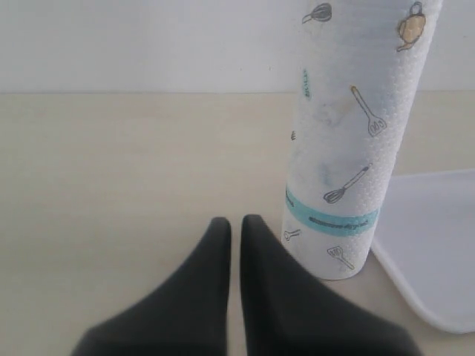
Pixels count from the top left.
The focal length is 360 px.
| the roll L-R distance from jaws | 80 millimeters to the right |
| left or right from the gripper to the tray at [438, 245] | right |
| fingers to the roll forward along the gripper's pointing direction | 136 millimeters |
| forward distance from the fingertips along the gripper's pointing direction to the tray | 209 millimeters |
